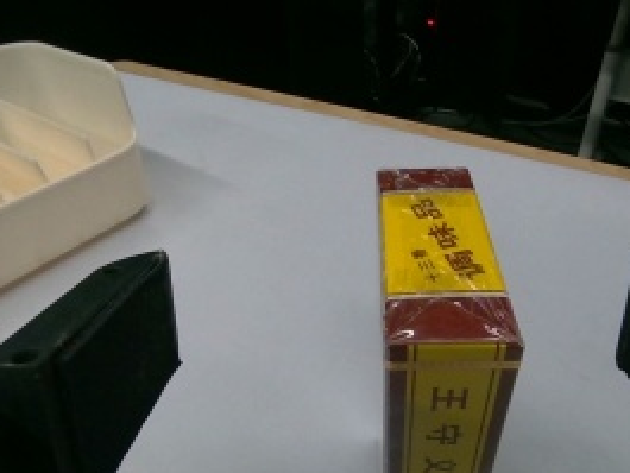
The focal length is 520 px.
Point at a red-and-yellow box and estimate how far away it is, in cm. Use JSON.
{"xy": [450, 331], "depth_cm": 9.0}
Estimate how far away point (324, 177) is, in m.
0.376
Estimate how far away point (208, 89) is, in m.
0.545
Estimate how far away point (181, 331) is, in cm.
26.3
